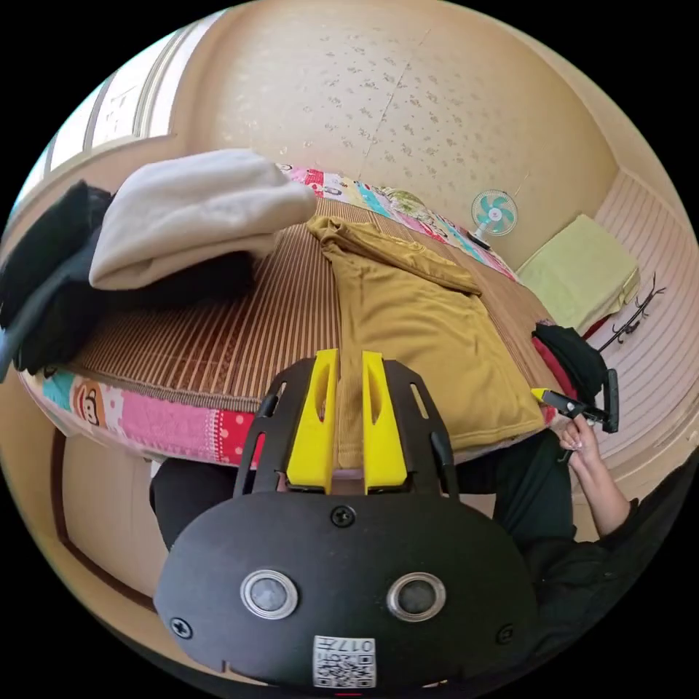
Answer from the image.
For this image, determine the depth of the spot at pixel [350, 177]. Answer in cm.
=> About 123.3 cm
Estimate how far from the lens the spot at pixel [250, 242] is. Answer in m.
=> About 0.208 m
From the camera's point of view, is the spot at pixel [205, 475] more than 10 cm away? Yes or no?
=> Yes
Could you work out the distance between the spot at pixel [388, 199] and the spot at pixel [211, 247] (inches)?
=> About 58.4 in
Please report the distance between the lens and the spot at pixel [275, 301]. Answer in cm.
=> About 30.1 cm
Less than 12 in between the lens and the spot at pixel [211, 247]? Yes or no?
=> Yes
